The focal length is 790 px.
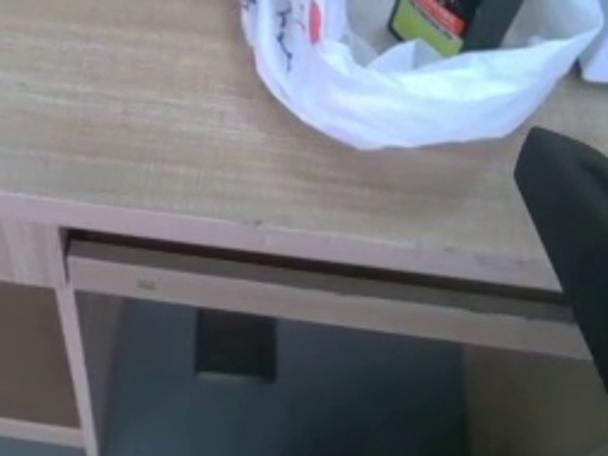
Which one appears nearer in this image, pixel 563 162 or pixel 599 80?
pixel 563 162

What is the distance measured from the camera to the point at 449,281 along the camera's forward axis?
568 millimetres

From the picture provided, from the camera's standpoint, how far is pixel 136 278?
0.54 meters

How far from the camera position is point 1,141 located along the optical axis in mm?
439

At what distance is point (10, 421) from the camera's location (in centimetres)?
93.4

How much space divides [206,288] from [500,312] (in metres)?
0.20

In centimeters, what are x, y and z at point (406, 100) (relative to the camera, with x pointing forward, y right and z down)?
(43.2, 5.1, -6.8)

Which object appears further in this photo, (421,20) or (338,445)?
(338,445)

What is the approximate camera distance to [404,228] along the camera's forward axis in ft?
1.56

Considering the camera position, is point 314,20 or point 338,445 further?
point 338,445

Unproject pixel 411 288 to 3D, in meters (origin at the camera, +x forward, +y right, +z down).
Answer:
(0.564, 0.068, 0.040)

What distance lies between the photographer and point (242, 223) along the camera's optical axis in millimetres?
451

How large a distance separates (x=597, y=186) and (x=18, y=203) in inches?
14.66

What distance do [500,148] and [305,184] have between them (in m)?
0.13

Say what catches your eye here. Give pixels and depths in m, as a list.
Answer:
- bag (326, 13): 0.436 m

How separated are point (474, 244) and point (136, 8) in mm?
261

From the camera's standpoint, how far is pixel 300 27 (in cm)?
44.1

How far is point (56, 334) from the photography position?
997 millimetres
